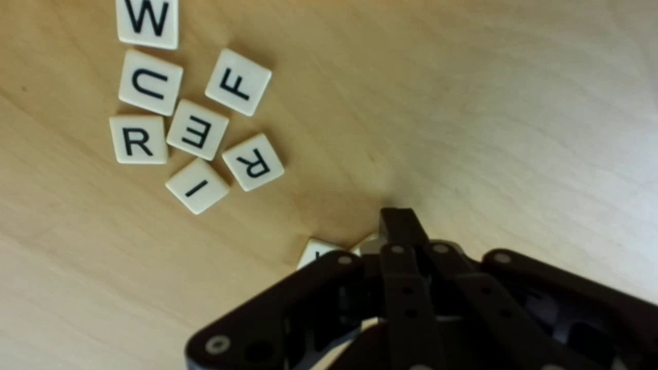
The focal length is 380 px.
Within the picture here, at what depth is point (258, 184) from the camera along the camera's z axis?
0.155 metres

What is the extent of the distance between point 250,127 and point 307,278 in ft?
0.222

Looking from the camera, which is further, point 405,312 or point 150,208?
point 150,208

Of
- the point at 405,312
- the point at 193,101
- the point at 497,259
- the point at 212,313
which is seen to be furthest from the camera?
the point at 212,313

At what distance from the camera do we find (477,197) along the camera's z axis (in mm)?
174

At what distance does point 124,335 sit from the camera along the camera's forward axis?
0.608 feet

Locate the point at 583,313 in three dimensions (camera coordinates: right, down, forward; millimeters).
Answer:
(67, 33, 100)

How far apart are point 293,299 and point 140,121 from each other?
0.089 meters

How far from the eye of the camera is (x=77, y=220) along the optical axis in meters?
0.158

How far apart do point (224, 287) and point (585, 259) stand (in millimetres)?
185

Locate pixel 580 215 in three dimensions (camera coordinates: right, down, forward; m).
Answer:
(0.122, 0.013, 0.185)

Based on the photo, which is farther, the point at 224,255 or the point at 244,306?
the point at 224,255

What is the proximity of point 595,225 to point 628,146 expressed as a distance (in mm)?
42

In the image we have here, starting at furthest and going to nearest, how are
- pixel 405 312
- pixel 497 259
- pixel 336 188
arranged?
pixel 336 188
pixel 497 259
pixel 405 312

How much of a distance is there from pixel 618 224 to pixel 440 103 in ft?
0.391

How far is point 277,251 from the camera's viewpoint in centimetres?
17.4

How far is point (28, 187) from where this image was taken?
0.490ft

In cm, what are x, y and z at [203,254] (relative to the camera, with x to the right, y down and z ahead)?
(-5.8, 3.0, 17.1)

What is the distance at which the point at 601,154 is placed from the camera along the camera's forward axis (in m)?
0.171

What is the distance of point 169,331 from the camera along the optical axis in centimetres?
18.7

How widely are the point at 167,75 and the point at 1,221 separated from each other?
0.316 feet

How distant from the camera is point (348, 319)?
0.405 ft
